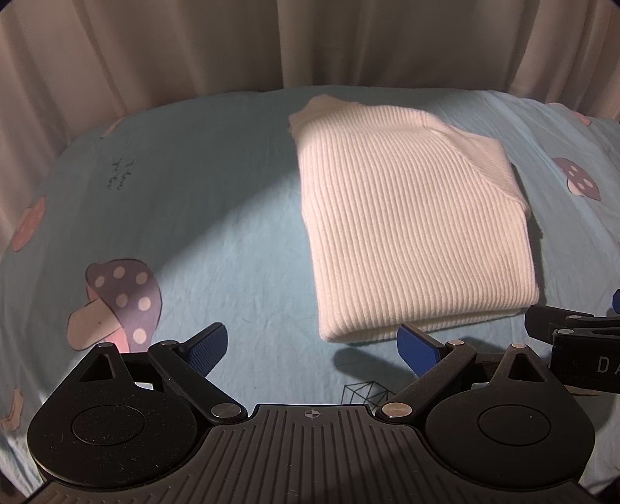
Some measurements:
[INFO] sensor-to-spot at pixel (x=388, y=70) distance: 47.1 cm
[INFO] farther object (the spot at pixel (x=486, y=267) | the spot at pixel (x=488, y=101)): the spot at pixel (x=488, y=101)
[INFO] Euclidean distance the spot at pixel (x=488, y=101) to the spot at pixel (x=533, y=252): 31.0 cm
[INFO] the spot at pixel (x=389, y=372) camera distance: 18.9 cm
